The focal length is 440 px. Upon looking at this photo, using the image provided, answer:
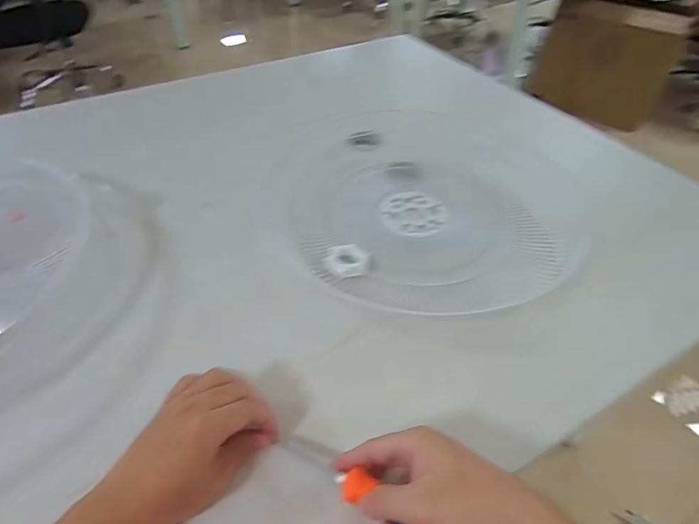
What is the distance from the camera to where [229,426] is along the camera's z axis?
0.357 metres

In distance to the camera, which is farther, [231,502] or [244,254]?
[244,254]

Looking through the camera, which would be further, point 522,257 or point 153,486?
point 522,257

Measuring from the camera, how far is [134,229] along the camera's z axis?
24.14 inches

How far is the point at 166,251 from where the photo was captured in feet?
1.980

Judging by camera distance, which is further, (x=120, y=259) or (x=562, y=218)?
(x=562, y=218)

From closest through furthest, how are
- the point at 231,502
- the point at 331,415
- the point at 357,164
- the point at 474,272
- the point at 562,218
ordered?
1. the point at 231,502
2. the point at 331,415
3. the point at 474,272
4. the point at 562,218
5. the point at 357,164

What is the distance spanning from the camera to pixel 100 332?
494mm

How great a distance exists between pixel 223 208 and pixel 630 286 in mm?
572

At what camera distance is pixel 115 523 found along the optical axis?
1.018ft

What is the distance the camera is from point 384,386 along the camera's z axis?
44.2 centimetres

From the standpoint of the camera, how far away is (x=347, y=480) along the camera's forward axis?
351 mm

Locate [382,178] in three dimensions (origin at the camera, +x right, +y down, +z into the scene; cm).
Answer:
(5.5, -13.6, 71.1)

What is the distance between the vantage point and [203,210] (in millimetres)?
647

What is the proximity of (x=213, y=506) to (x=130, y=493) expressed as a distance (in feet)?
0.241

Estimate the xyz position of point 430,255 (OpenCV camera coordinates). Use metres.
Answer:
(0.108, -0.008, 0.587)

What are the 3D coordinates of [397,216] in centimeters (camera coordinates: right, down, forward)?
(7.2, -6.8, 64.6)

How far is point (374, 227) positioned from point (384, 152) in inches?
9.20

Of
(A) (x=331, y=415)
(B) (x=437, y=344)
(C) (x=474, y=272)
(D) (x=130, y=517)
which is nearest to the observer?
(D) (x=130, y=517)

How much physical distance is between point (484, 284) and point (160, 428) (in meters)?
0.395

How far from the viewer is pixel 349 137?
82.2 centimetres

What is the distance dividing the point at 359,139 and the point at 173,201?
1.154 feet

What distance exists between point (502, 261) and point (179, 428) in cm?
42.7
